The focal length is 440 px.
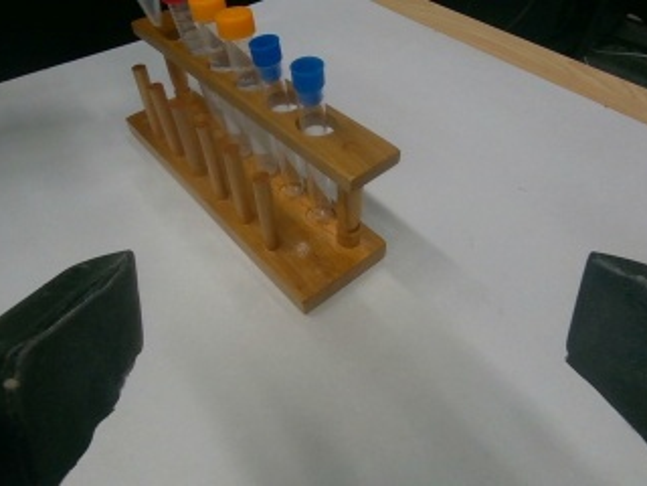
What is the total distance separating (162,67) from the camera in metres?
0.45

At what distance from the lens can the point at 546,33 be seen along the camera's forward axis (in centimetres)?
142.8

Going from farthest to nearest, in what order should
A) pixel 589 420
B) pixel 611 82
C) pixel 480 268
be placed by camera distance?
pixel 611 82 → pixel 480 268 → pixel 589 420

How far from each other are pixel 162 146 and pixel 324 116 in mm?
164

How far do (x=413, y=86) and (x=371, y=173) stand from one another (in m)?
0.24

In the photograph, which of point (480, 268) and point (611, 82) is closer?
point (480, 268)

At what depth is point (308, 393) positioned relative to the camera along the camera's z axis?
8.96 inches

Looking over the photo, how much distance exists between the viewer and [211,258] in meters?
0.29

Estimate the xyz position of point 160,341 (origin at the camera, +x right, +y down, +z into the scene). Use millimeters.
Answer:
(-93, 56, 246)

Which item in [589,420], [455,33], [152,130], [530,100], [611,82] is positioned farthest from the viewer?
[455,33]

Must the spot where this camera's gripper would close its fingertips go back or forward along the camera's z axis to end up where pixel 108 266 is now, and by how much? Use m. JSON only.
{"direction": "back", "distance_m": 0.036}

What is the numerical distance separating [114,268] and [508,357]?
0.22 m

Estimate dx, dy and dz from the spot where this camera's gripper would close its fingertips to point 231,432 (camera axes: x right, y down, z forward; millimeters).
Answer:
(-50, 87, 102)

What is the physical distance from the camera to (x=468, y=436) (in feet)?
0.70

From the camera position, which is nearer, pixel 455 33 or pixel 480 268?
pixel 480 268

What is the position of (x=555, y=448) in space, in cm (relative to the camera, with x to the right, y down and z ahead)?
(11.0, 9.7, 21.1)

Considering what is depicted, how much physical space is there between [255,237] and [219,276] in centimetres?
3.3

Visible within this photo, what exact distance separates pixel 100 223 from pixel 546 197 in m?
0.32

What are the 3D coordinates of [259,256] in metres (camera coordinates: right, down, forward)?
(-0.039, 0.008, 0.269)

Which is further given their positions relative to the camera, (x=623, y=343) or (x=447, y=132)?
(x=447, y=132)

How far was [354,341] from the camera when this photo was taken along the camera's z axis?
0.811 ft

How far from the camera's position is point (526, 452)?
0.688 ft

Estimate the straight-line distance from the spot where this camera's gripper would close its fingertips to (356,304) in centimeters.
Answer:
15.4

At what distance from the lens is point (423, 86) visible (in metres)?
0.42

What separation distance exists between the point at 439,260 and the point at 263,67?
0.517 ft

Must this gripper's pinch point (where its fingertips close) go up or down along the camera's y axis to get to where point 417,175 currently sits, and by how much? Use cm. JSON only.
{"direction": "up", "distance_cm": 5.8}

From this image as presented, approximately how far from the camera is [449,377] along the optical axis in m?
0.23
